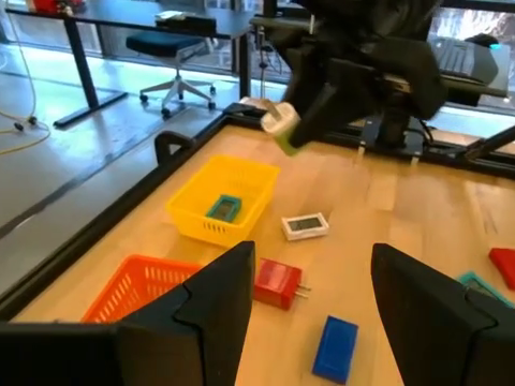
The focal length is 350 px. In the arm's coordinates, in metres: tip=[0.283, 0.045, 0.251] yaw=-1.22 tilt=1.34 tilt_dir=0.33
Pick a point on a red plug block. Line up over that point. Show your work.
Red plug block: pixel (279, 281)
Going straight down, the gripper lands: below the image
Gap right in the image: about 0.005 m
Gap up in the image: about 0.200 m
Image right, in the arm's axes = (cos(yaw), sin(yaw)) = (cos(-1.22), sin(-1.22)) = (0.344, -0.939)
Image up, in the arm's axes = (-sin(yaw), cos(yaw)) = (0.939, 0.344)
Move = gap right * image right + gap up * image up = 0.005 * (0.344, -0.939) + 0.200 * (0.939, 0.344) = (0.190, 0.064) m
Target = tip + move = (0.283, 0.045) + (0.190, 0.064) = (0.473, 0.109) m
Distance to move = sqrt(0.190^2 + 0.064^2) = 0.200 m
Lined up already (within 0.02 m)? 0.200 >= 0.02, so no
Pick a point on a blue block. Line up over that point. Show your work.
Blue block: pixel (338, 345)
Going straight down, the gripper lands: below the image
Gap right in the image: about 0.066 m
Gap up in the image: about 0.128 m
Image right, in the arm's axes = (cos(yaw), sin(yaw)) = (cos(-1.22), sin(-1.22)) = (0.344, -0.939)
Image up, in the arm's axes = (-sin(yaw), cos(yaw)) = (0.939, 0.344)
Move = gap right * image right + gap up * image up = 0.066 * (0.344, -0.939) + 0.128 * (0.939, 0.344) = (0.143, -0.018) m
Target = tip + move = (0.283, 0.045) + (0.143, -0.018) = (0.426, 0.027) m
Distance to move = sqrt(0.143^2 + (-0.018)^2) = 0.144 m
Lined up already (within 0.02 m)? 0.144 >= 0.02, so no
